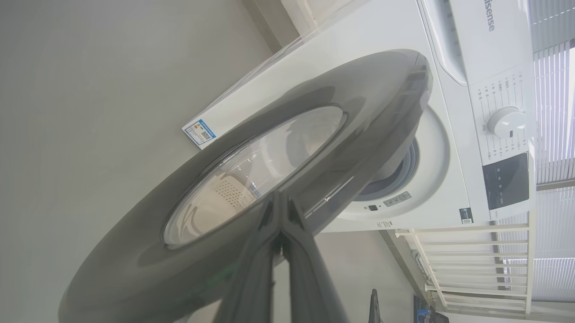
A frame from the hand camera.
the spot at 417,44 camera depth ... 344 mm
